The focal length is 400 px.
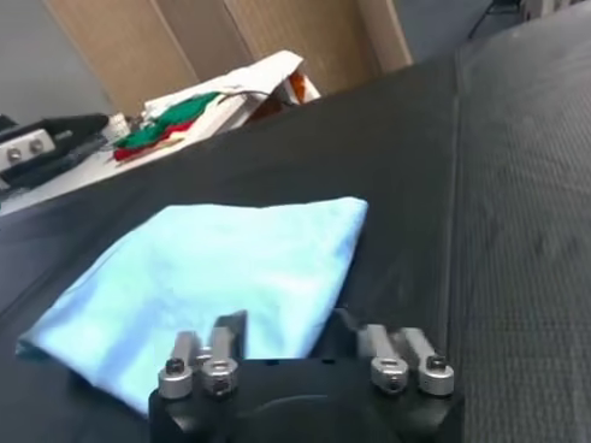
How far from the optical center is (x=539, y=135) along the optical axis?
295 millimetres

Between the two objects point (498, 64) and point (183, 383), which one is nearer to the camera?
point (183, 383)

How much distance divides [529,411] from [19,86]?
4.376m

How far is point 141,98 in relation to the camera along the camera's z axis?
7.249ft

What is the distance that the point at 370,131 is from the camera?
434mm

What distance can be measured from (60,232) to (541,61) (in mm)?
754

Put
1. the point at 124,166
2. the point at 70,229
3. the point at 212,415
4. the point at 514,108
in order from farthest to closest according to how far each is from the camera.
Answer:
the point at 124,166, the point at 70,229, the point at 514,108, the point at 212,415

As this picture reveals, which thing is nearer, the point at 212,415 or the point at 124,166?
the point at 212,415

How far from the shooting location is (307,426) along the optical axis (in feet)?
0.418

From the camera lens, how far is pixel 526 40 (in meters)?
0.427

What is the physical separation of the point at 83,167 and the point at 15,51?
305.8 centimetres

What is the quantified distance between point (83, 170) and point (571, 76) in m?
1.192

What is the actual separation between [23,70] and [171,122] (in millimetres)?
3517

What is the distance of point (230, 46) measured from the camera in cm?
184.2

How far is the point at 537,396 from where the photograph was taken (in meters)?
0.163

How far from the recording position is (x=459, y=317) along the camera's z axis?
20.8 cm

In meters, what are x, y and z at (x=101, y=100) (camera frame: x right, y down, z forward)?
(-1.889, -1.176, 3.757)

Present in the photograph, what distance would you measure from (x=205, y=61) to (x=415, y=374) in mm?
2174

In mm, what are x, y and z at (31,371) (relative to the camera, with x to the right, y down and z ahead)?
(-254, 145, 363)

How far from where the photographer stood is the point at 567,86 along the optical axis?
328 millimetres

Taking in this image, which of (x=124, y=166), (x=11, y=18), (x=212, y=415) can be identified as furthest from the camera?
(x=11, y=18)

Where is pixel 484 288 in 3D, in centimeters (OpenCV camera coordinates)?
(9.9, 3.5, 21.3)

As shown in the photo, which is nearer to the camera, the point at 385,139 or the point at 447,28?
the point at 385,139
